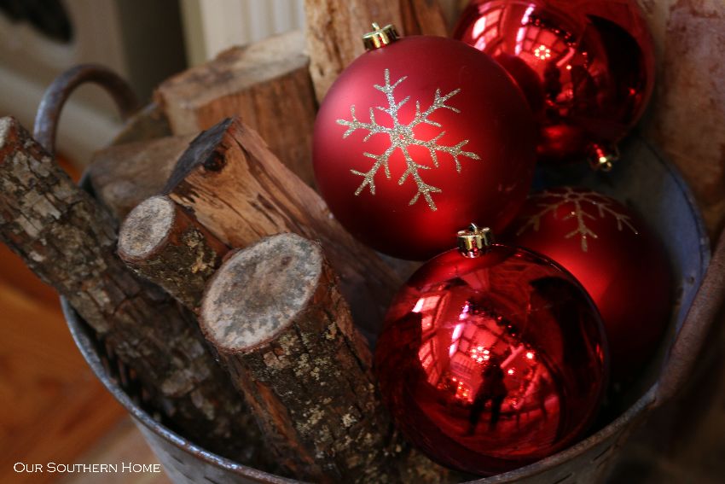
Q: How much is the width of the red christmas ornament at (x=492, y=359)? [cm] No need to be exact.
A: 12
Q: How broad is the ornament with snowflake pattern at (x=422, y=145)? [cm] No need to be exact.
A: 13
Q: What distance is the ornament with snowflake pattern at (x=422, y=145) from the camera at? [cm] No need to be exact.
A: 65
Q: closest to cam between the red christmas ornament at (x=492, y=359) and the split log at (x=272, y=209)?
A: red christmas ornament
